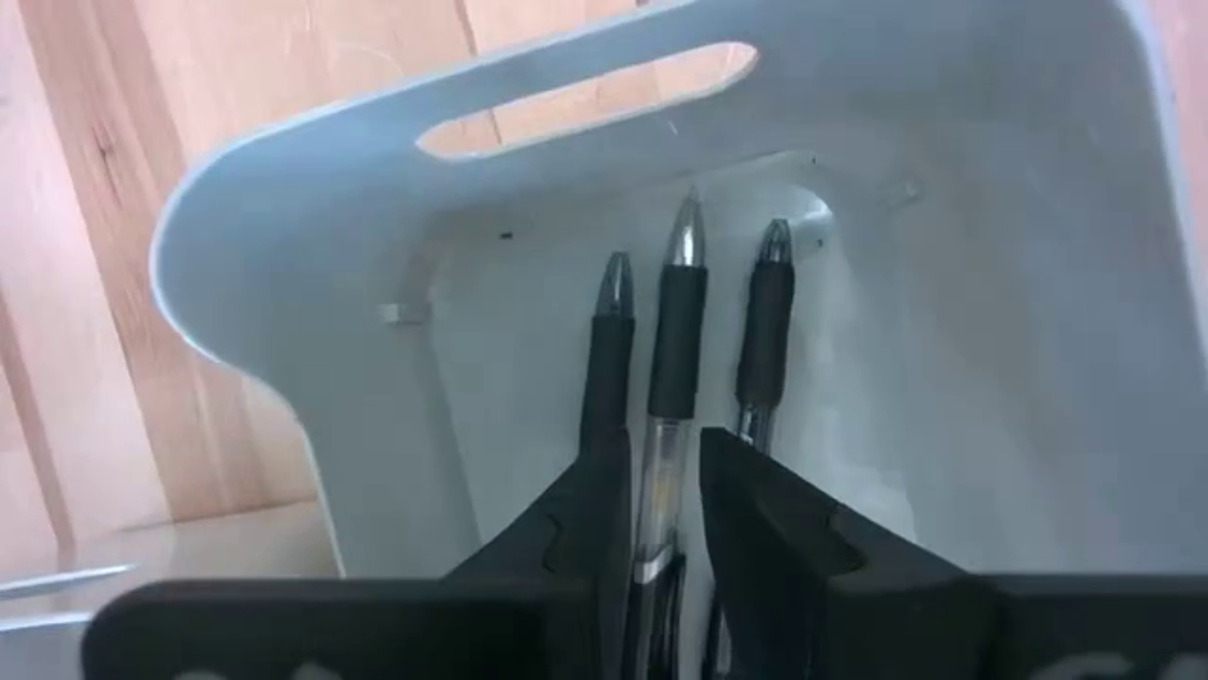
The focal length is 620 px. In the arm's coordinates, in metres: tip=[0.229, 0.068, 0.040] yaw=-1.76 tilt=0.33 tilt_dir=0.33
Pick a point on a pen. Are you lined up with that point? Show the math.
Pen: at (674, 322)
Going straight down, the gripper lands at: (677, 403)
Error right in the image ~ -0.001 m
Error up in the image ~ 0.020 m
Image right, in the arm's axes = (cos(yaw), sin(yaw)) = (cos(-1.76), sin(-1.76)) = (-0.188, -0.982)
Image up, in the arm's axes = (-sin(yaw), cos(yaw)) = (0.982, -0.188)
Move = error right * image right + error up * image up = -0.001 * (-0.188, -0.982) + 0.020 * (0.982, -0.188) = (0.020, -0.003) m
Goal = tip + move = (0.229, 0.068) + (0.020, -0.003) = (0.249, 0.065) m
Distance to move = sqrt(0.020**2 + (-0.003)**2) = 0.02022 m
Lined up (within 0.02 m)? 0.02022 >= 0.02, so no
